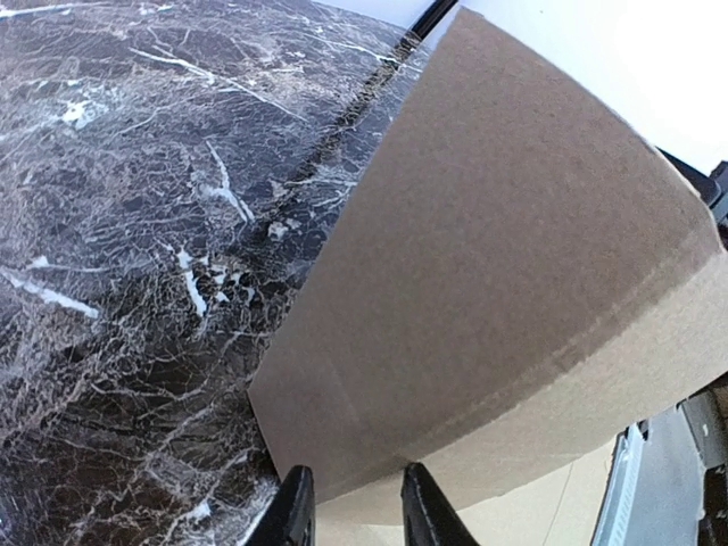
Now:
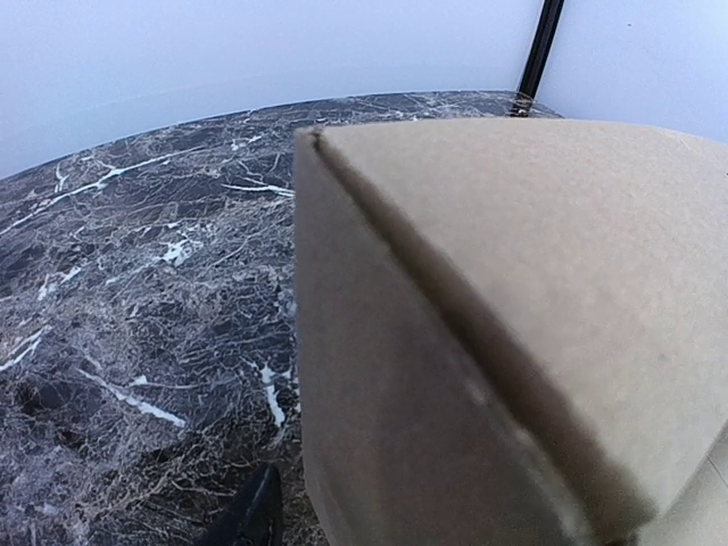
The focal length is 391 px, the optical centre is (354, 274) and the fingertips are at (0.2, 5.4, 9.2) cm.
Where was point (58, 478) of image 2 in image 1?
out of view
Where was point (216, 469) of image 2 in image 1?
[140, 365]
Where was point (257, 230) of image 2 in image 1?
[167, 103]
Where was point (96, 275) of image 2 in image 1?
out of view
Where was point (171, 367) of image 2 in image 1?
[76, 247]
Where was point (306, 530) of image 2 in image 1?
[241, 427]
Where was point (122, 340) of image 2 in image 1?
[14, 212]
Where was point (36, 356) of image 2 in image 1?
out of view
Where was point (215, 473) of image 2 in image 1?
[139, 371]
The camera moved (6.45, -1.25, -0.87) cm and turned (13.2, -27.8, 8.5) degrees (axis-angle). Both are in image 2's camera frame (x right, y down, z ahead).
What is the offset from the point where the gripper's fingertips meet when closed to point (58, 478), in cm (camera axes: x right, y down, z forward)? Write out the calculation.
Same point in image 1: out of view, so can't triangulate
Estimated depth: about 15.2 cm
Right of the camera: about -16.4 cm
Down from the camera: about 11.3 cm
From the fingertips = (right, down, depth) - fingertips = (-16.4, 11.3, 15.2) - (0.2, 5.4, 9.2) = (-16.6, 5.9, 6.0) cm
Between the fingers? no
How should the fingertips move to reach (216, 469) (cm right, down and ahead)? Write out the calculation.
Same point in image 1: (140, 365)
Lens distortion: large, but it has little effect on this depth
Corrected for the turn = (140, 365) rotated by (-13.2, 27.8, -8.5) degrees = (361, 467)
Disparity in x = 361 - 216 = 145 px
Pixels from centre = 361 - 354 = 7 px
Depth = (focal length * move right - pixels from centre * move ahead) / disparity = (391 * 6.45 - 7 * (-0.87)) / 145 = (2521.95 - (-6.09)) / 145 = 2528.04 / 145 = 17.4 cm
Right of the camera: about -7.0 cm
Down from the camera: about 9.9 cm
From the fingertips = (right, down, depth) - fingertips = (-7.0, 9.9, 17.4) - (0.2, 5.4, 9.2) = (-7.2, 4.5, 8.2) cm
Between the fingers? no
